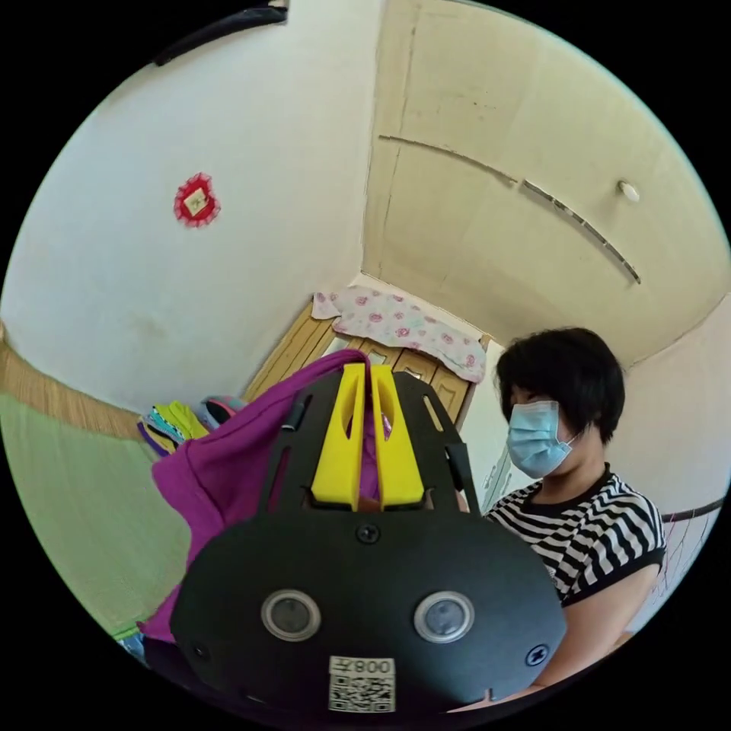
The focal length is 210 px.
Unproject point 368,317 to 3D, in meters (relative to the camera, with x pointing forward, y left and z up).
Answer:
(2.047, -0.013, 0.533)

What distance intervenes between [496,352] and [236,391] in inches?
102.15

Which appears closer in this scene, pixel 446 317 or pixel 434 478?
pixel 434 478

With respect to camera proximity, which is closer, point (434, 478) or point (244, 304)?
point (434, 478)

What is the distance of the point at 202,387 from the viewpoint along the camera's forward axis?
129.9 centimetres

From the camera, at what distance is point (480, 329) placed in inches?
105.42

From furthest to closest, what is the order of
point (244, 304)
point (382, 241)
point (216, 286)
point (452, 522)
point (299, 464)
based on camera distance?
1. point (382, 241)
2. point (244, 304)
3. point (216, 286)
4. point (299, 464)
5. point (452, 522)

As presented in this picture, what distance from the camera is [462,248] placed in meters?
1.867

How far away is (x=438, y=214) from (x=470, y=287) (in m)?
0.924

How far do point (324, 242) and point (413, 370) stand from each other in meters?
1.473

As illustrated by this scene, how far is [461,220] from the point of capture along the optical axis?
160.5 cm

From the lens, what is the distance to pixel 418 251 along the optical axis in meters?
2.199

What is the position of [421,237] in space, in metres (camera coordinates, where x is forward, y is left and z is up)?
(2.020, -0.586, 1.462)

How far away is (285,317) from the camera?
191.0 centimetres

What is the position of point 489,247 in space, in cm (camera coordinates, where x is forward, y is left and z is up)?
(168.9, -119.0, 122.0)

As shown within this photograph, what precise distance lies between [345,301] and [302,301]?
431mm

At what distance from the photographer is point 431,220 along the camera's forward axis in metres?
1.775

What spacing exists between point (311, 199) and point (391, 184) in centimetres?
90.8

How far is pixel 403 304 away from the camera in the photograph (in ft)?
7.033

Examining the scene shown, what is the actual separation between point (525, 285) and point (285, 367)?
2543 mm

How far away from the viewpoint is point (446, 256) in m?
2.058

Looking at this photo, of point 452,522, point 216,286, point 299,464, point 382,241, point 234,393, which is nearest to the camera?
point 452,522

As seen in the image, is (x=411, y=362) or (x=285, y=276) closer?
(x=285, y=276)
